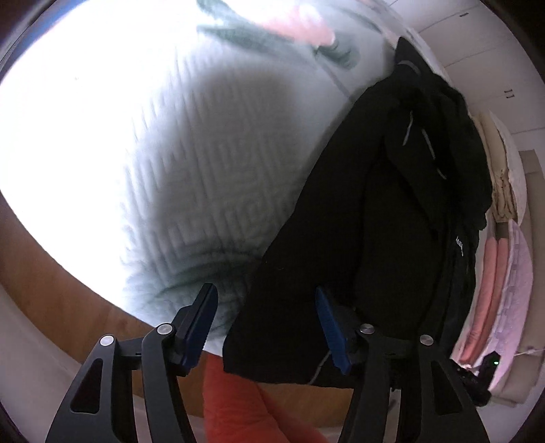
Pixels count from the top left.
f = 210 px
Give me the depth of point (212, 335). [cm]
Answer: Approximately 12.9 cm
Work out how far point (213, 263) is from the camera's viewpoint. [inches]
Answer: Approximately 5.2 in
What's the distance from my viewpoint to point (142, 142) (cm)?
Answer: Approximately 10.9 cm
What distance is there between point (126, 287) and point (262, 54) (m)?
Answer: Approximately 0.216 m
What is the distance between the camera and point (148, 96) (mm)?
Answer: Approximately 106 mm
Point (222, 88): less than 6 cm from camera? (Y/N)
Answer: N
